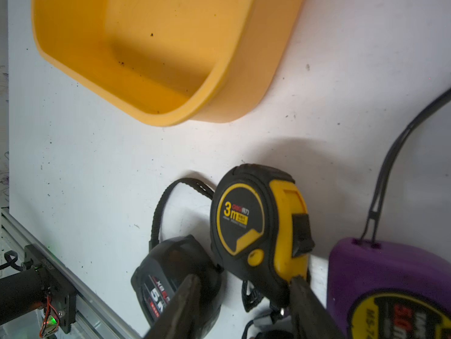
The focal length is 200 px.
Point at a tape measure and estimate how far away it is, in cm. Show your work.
Position in the image: (263, 244)
Opposite edges: (215, 190), (308, 259)
Span in the image = √((308 − 215)² + (259 − 190)²) = 116 px
True span ≈ 6.4 cm
Distance from the camera = focal length × true span / span in the image = 200 × 6.4 / 116 = 11.0 cm
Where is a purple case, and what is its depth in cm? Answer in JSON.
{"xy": [405, 302], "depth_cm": 8.2}
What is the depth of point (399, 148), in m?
0.10
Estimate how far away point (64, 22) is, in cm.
19.9
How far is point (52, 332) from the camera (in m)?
0.31
